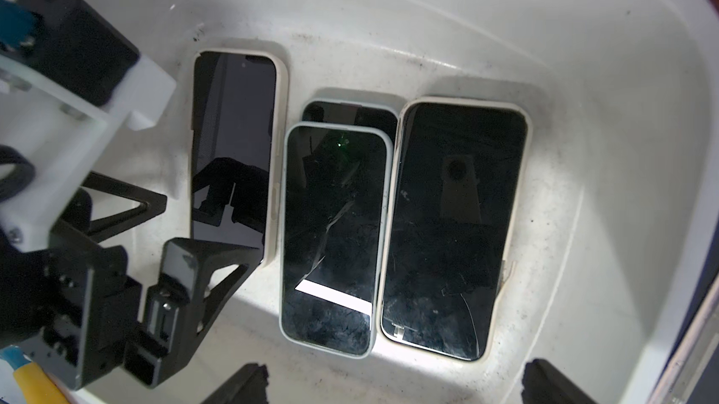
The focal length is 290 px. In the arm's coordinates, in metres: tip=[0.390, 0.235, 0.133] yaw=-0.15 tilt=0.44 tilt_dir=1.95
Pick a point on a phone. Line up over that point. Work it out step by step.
Phone: pixel (336, 157)
Where the gripper would land: (427, 284)
Gap right in the image ≈ -0.062 m
Gap up in the image ≈ 0.079 m
Image right, in the arm's axes = (cos(yaw), sin(yaw)) = (cos(-0.15), sin(-0.15)) = (0.989, -0.149)
Image up, in the arm's axes = (-sin(yaw), cos(yaw)) = (0.149, 0.989)
Move = gap right × image right + gap up × image up = -0.062 × (0.989, -0.149) + 0.079 × (0.149, 0.989) = (-0.050, 0.087) m
Target = tip + move = (0.390, 0.235) + (-0.050, 0.087) = (0.340, 0.322) m
Distance to move = √((-0.050)² + 0.087²) = 0.100 m
Lined up already (within 0.02 m)? 0.100 ≥ 0.02, so no
